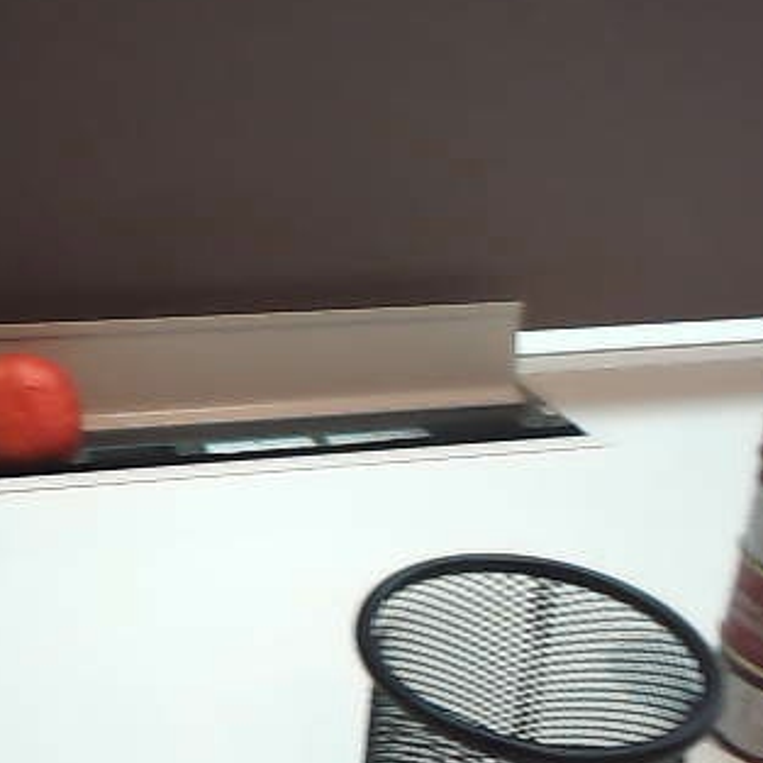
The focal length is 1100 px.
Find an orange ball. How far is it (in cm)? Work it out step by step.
Location: (23, 405)
Edges: (17, 354), (17, 464)
Span in the image = 464 - 354 = 110 px
Actual span ~ 6.0 cm
Distance = focal length * actual span / span in the image = 1100 * 6.0 / 110 = 60.0 cm
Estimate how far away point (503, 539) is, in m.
0.535
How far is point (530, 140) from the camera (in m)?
0.699
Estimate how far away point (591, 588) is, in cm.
30.8
